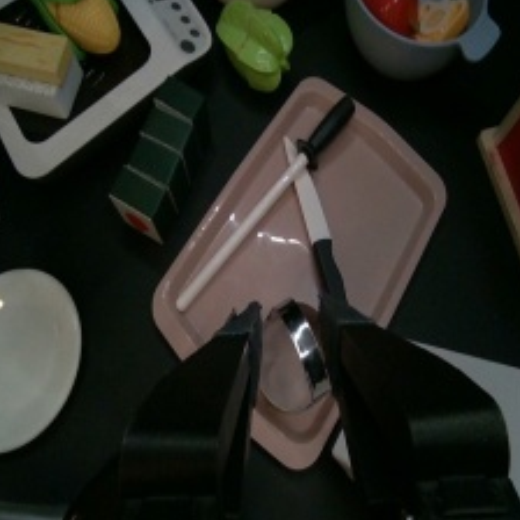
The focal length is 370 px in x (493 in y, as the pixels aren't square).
How long is it, the green fruit @ [258, 42]?
Answer:
approximately 0.069 m
Tell me the distance from the camera to the toy oven @ [175, 15].
Answer:
approximately 0.324 m
what depth is the fruit bowl @ [416, 5] at
Answer:
approximately 0.315 m
how far the black-handled knife @ [319, 135] from the white plate @ [22, 326]
Answer:
approximately 0.258 m
